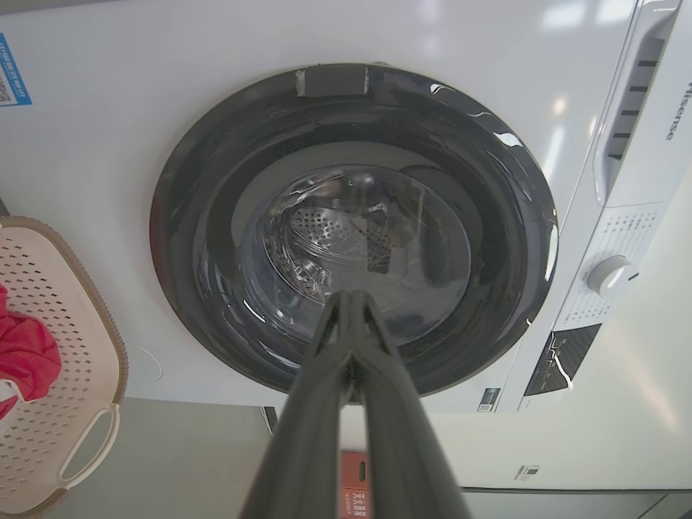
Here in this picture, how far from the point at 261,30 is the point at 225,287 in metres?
0.321

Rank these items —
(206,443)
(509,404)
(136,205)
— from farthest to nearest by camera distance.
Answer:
(206,443), (509,404), (136,205)

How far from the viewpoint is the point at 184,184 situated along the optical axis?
424 millimetres

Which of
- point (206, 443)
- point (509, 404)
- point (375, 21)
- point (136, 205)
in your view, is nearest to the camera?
point (375, 21)

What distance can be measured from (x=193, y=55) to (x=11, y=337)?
421mm

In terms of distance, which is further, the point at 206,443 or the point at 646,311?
the point at 206,443

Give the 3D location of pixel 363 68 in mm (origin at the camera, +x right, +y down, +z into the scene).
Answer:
(17, -189, 355)

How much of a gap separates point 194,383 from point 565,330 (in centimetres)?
65.5

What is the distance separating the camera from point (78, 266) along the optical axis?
0.458 metres

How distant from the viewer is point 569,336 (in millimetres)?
564

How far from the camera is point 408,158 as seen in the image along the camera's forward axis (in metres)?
0.403

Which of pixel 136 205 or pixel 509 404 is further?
pixel 509 404

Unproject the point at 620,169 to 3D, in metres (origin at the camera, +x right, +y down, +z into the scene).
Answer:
(0.338, -0.111, 0.425)

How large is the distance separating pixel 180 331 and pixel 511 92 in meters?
0.576

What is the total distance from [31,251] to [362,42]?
18.19 inches

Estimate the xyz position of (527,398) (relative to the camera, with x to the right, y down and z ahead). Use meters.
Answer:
(0.338, 0.259, 0.639)

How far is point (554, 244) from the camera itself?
443 mm

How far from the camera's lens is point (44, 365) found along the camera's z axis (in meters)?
0.459

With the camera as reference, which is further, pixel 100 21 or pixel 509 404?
pixel 509 404

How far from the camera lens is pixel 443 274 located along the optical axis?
1.614 ft

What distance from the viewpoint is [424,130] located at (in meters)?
0.376

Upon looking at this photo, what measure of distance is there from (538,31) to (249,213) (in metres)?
0.381

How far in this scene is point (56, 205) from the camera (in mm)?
487
